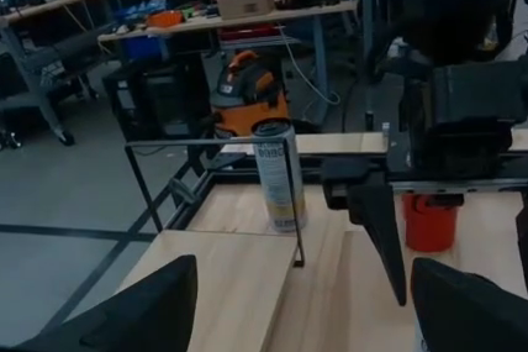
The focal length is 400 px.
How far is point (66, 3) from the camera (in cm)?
360.7
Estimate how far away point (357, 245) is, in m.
0.537
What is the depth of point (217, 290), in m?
0.445
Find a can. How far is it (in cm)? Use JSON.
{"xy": [272, 127], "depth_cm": 51.1}
